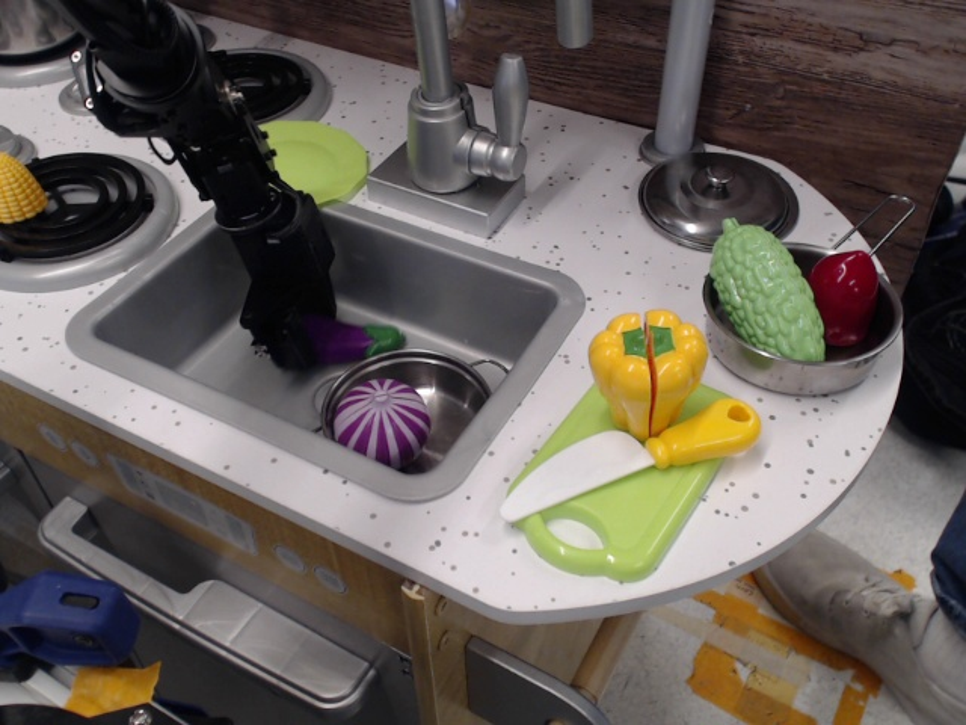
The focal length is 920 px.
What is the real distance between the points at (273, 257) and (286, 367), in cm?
8.1
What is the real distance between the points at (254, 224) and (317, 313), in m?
0.109
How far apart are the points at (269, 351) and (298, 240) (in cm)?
6.8
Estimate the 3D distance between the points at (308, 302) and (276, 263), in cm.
7.2
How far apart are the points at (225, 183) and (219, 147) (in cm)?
2.2
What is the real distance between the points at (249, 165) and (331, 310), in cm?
13.2
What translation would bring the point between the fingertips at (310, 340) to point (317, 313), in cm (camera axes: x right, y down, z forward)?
0.3, -1.8, 1.1
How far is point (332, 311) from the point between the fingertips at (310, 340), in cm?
2.5
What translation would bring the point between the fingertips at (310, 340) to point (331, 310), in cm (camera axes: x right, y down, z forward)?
1.3, -2.0, 0.7
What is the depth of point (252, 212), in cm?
51.7
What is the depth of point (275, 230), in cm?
51.7
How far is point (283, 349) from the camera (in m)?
0.570
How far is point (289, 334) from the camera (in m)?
0.546
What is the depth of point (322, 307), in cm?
60.5
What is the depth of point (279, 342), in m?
0.552
